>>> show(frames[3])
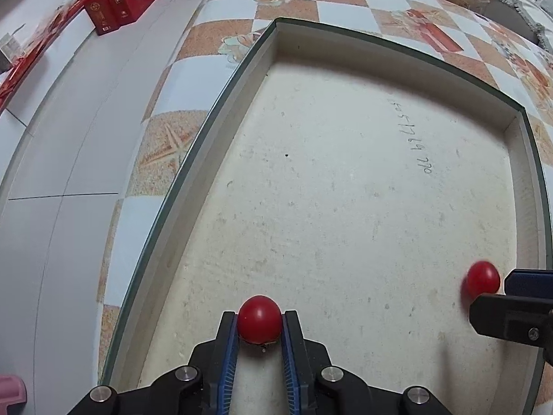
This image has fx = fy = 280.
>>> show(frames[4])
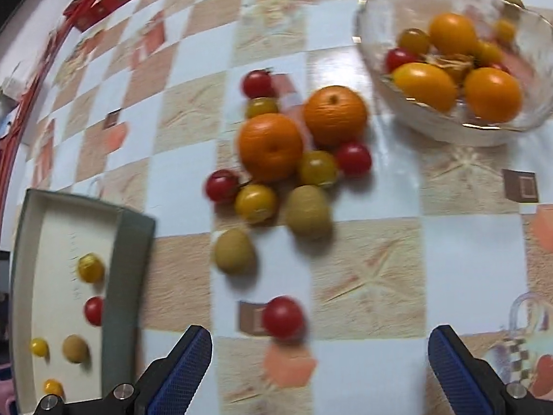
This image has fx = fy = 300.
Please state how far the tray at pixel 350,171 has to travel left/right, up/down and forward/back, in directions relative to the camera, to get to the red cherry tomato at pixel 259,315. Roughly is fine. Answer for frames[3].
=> 52mm left, 73mm down, 36mm back
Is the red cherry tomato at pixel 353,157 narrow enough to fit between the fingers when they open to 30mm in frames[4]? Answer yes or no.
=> Yes
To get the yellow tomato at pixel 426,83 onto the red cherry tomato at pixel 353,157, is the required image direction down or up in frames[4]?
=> Down
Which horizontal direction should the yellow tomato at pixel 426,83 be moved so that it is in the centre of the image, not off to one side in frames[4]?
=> Left
